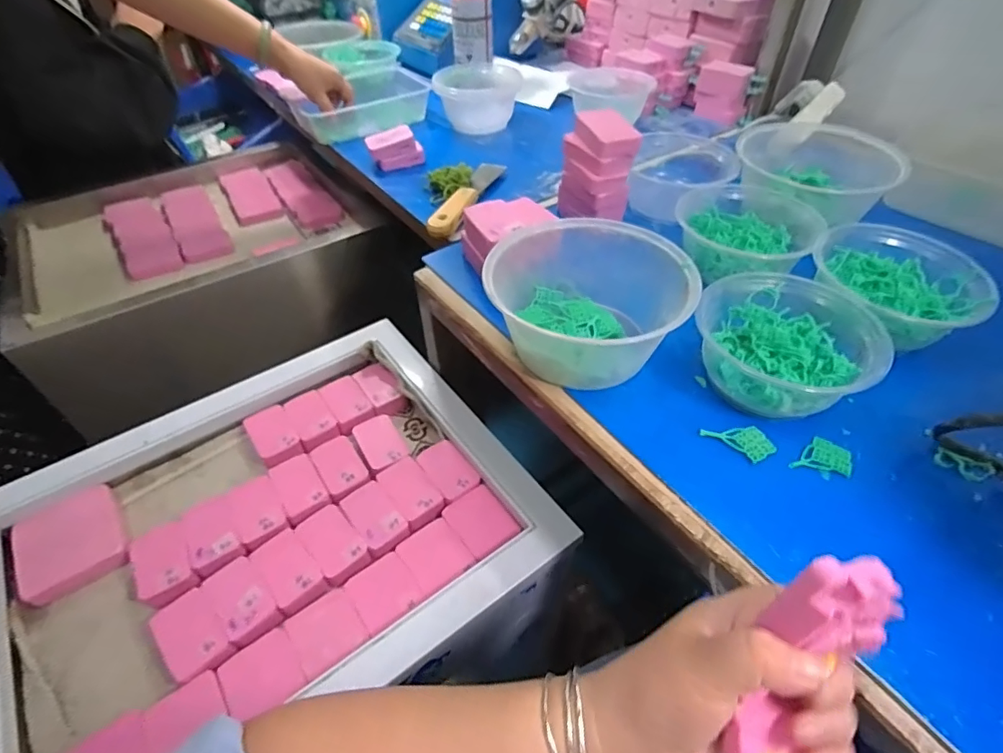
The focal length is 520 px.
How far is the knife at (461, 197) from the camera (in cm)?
65.7
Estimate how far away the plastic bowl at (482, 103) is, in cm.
83.2
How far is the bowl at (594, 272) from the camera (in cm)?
45.2
